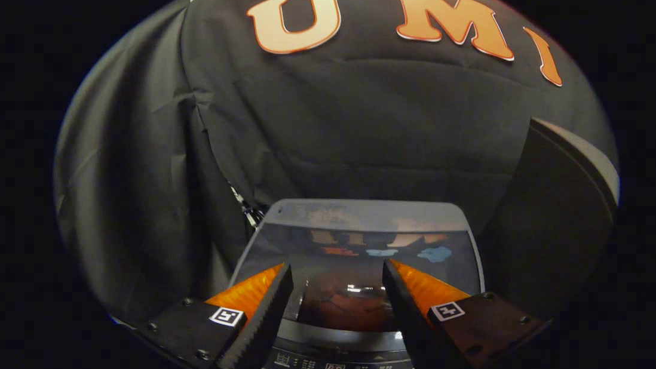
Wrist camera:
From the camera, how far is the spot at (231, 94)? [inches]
I'd estimate 21.4 in.
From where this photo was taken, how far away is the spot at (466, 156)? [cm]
The depth is 47.9 cm.
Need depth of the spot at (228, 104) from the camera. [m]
Estimated at 0.559 m.
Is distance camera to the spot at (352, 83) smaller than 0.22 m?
No.
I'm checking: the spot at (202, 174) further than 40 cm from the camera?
Yes.
